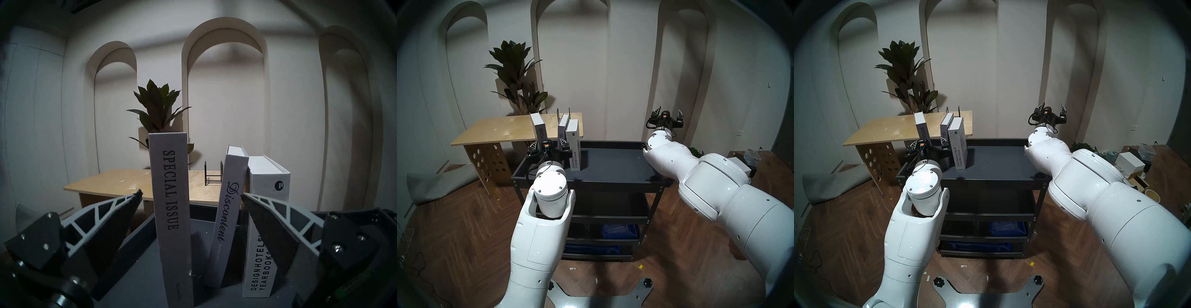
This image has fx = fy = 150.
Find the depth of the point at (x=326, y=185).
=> approx. 1.39 meters
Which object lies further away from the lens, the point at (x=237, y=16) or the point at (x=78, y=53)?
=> the point at (x=78, y=53)
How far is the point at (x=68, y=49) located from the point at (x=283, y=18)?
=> approx. 2.60 meters
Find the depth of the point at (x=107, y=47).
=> approx. 1.58 meters
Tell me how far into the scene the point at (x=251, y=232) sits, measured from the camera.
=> approx. 0.19 meters
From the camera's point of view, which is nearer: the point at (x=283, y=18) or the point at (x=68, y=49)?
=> the point at (x=283, y=18)
